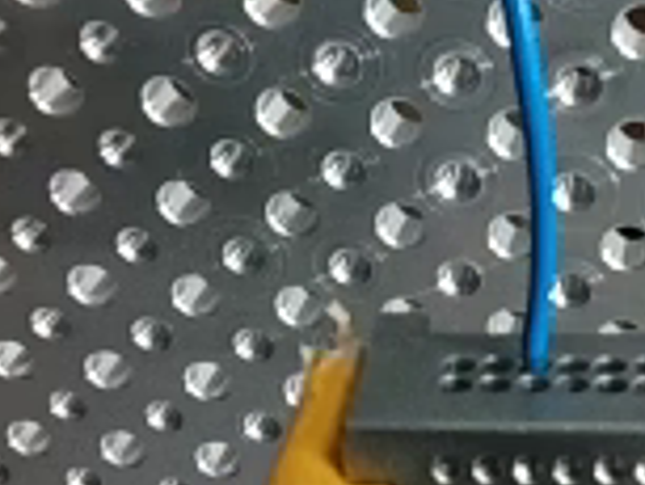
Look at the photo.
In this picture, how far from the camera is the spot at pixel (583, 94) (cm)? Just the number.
20.2
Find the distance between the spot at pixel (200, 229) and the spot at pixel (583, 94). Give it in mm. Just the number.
76
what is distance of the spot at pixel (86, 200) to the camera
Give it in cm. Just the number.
24.2
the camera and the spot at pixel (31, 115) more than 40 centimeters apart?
no
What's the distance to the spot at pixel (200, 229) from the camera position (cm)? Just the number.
23.8
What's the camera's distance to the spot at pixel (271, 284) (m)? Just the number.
0.239
